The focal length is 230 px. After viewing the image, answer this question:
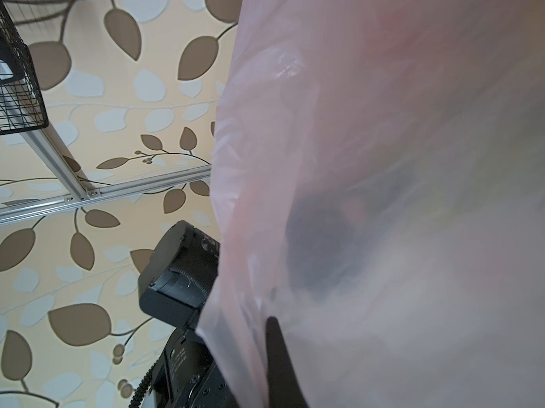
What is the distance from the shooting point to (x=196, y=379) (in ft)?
0.617

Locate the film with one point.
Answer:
[391, 141]

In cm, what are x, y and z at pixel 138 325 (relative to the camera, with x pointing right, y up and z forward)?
(-37.8, -32.0, 63.5)

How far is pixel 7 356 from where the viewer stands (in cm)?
52.5

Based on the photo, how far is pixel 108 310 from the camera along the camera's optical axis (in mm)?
625

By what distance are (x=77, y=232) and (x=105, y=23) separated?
0.569 meters

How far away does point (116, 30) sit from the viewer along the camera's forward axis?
36.9 centimetres

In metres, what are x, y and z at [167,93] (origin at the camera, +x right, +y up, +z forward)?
(-0.243, 0.240, 0.515)

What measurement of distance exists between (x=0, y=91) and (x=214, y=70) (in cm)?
36.1

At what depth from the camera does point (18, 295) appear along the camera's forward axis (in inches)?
22.43

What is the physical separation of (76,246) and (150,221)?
0.204m

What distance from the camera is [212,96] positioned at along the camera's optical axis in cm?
57.6

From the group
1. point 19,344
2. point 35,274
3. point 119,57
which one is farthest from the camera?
point 35,274

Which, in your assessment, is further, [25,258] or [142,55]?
[25,258]

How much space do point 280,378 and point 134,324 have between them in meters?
0.742

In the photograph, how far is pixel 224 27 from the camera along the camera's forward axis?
443 millimetres

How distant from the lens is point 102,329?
604 millimetres

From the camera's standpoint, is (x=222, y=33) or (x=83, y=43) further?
(x=222, y=33)
